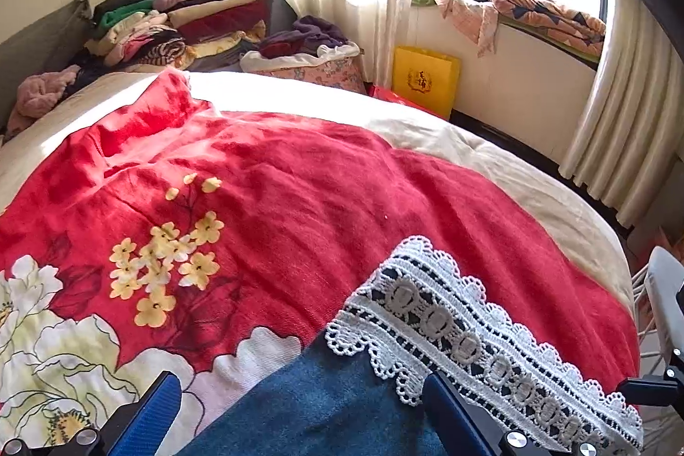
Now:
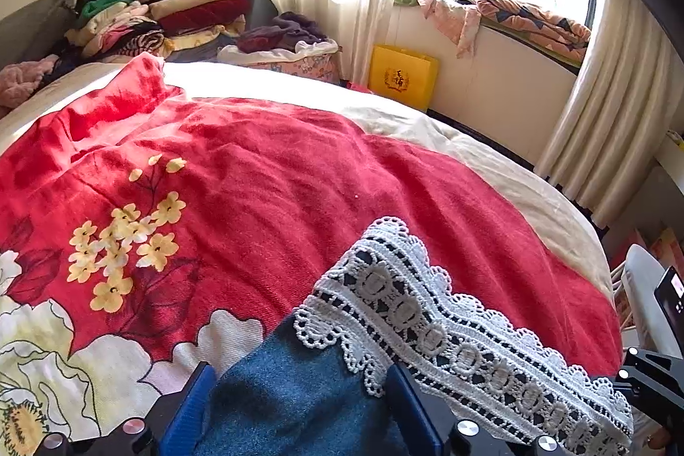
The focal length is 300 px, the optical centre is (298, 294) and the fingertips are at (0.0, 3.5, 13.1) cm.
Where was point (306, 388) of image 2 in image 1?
[333, 394]
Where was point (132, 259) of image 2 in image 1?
[174, 278]
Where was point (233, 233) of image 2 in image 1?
[272, 254]
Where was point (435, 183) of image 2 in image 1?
[460, 200]
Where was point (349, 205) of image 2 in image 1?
[379, 226]
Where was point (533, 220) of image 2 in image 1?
[554, 231]
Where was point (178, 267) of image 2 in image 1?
[219, 285]
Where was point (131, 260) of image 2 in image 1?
[173, 278]
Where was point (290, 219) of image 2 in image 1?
[325, 241]
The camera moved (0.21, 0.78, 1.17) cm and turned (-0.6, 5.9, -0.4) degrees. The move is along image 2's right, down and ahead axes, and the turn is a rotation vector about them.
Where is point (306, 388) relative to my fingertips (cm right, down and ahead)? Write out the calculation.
Same point in image 1: (333, 394)
Lens distortion: small
With the camera's turn undone = (333, 394) rotated by (0.6, -5.9, 0.4) degrees = (301, 390)
Shift in x = 301 - 306 = -5 px, too small to triangulate
Depth by eye ~ 9.8 cm
Right of the camera = (x - centre x) * depth / focal length = (306 - 298) * 9.8 / 300 = 0.3 cm
Down from the camera = (y - centre y) * depth / focal length = (388 - 294) * 9.8 / 300 = 3.1 cm
Offset = (right, down, depth) - fingertips = (0.3, 3.1, 9.8) - (0.0, 3.5, 13.1) = (0.3, -0.4, -3.3) cm
Is that point where the fingertips would close? maybe
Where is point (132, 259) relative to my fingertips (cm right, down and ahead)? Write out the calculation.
Same point in image 1: (174, 278)
Lens distortion: too large to triangulate
Depth by eye ~ 15.7 cm
Right of the camera ~ -9.8 cm
Down from the camera ~ -2.0 cm
Offset = (right, down, depth) - fingertips = (-9.8, -2.0, 15.7) - (0.0, 3.5, 13.1) = (-9.8, -5.5, 2.6) cm
Is that point where the fingertips would close? no
